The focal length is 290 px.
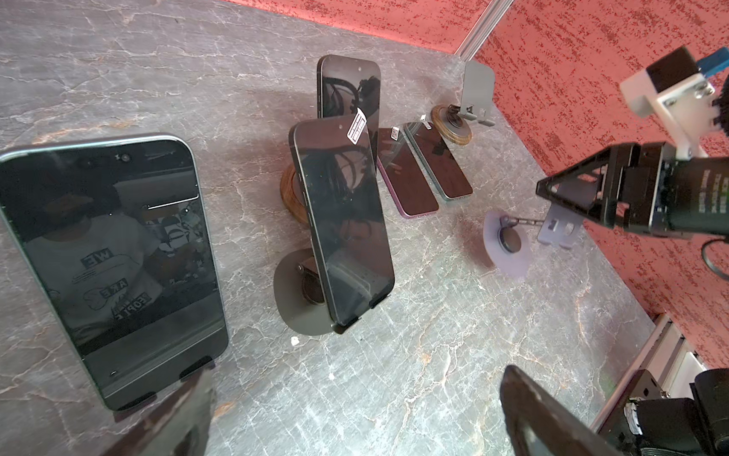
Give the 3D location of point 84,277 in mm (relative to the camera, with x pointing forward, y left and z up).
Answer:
(132, 131, -21)

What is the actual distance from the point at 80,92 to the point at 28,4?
0.12 meters

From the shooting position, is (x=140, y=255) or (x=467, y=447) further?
(x=467, y=447)

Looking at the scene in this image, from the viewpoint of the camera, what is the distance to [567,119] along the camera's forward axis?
0.66 m

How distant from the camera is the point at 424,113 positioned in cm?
54.9

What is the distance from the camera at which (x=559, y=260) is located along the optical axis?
0.51m

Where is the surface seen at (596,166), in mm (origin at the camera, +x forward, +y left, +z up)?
(261, -207, 52)

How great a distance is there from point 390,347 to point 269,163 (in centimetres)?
23.3

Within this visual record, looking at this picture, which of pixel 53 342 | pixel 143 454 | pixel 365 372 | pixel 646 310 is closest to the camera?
pixel 143 454

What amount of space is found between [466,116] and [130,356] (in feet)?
1.71

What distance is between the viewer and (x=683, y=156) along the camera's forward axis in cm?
23.1

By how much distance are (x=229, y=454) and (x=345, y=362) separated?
0.11 meters

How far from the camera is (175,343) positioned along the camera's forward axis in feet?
0.58

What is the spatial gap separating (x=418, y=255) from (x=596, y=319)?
0.34 m

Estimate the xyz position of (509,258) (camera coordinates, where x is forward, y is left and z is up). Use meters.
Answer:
(0.375, -0.185, -0.035)

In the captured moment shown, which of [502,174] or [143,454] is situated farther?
[502,174]

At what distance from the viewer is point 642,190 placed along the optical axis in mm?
231

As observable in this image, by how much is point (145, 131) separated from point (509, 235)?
0.44 meters

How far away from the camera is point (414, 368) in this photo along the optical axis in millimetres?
297

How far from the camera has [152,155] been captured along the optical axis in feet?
0.44

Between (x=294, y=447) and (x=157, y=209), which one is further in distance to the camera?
(x=294, y=447)

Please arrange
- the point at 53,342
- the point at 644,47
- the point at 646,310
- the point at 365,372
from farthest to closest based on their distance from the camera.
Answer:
the point at 646,310 → the point at 644,47 → the point at 365,372 → the point at 53,342

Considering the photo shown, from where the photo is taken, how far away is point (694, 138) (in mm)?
236
